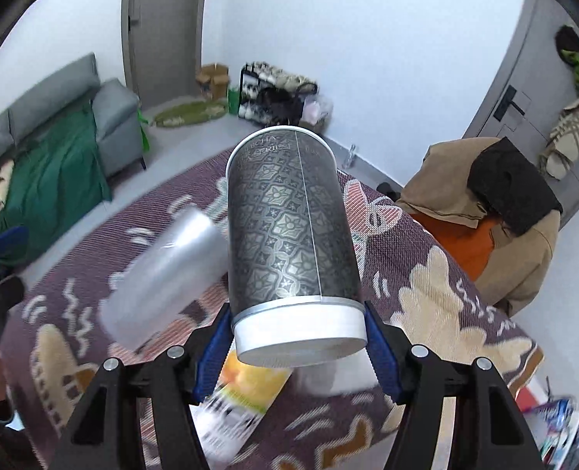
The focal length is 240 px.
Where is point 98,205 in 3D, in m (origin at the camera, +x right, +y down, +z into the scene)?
(-1.252, -0.209, 1.181)

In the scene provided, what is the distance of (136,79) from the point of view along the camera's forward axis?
5.125ft

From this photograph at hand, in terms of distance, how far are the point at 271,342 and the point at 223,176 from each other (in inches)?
12.04

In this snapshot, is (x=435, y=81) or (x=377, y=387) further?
(x=435, y=81)

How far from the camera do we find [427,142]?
122.5 cm

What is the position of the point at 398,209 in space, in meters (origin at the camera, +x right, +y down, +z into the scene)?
(0.162, -0.039, 0.328)

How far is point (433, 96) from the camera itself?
102.3cm

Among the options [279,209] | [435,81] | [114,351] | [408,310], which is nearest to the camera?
[279,209]

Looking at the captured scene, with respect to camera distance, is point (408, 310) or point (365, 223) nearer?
point (408, 310)

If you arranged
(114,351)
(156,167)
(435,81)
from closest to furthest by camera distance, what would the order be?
(114,351)
(435,81)
(156,167)

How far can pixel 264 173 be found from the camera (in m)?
0.13

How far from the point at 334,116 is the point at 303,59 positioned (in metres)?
0.52

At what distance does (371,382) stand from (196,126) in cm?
214.0

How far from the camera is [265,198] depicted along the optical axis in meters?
0.12

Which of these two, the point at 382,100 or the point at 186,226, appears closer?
the point at 186,226

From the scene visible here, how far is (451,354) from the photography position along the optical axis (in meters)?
0.23

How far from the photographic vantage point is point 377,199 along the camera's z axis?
13.20 inches

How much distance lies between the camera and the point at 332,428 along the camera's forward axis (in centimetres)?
18.0

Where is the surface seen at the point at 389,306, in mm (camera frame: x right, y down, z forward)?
(129, 92, 276)

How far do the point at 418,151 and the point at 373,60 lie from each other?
2.162 feet

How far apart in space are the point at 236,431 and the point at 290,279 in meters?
0.14

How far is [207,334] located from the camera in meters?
0.09

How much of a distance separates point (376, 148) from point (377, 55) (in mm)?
670
